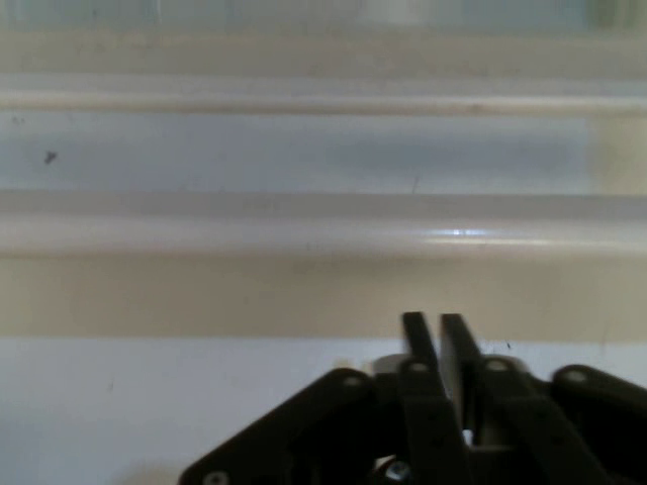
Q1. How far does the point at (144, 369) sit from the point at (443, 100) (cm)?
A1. Around 20.5 centimeters, point to point.

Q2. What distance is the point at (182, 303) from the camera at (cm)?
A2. The depth is 30.0 centimeters.

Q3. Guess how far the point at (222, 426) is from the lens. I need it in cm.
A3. The camera is 28.4 centimeters from the point at (222, 426).

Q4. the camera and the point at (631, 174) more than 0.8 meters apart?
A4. No

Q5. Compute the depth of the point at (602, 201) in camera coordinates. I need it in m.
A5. I'd say 0.189 meters.

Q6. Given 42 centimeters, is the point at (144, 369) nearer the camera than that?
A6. Yes

